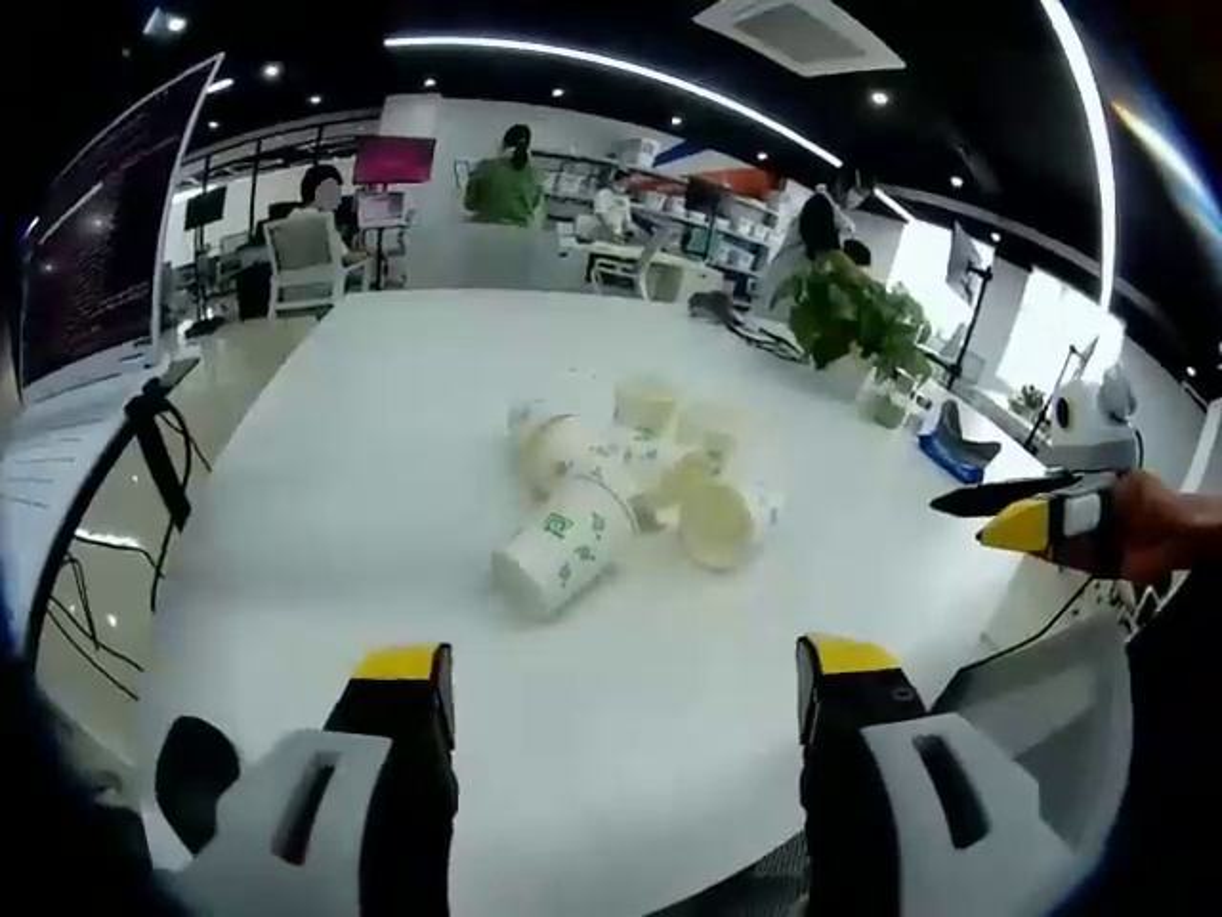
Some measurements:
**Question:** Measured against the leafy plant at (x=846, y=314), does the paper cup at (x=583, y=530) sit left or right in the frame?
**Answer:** left

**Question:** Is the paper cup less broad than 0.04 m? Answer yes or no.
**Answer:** no

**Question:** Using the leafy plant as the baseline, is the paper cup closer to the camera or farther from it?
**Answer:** closer

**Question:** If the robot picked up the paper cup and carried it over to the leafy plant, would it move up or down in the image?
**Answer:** up

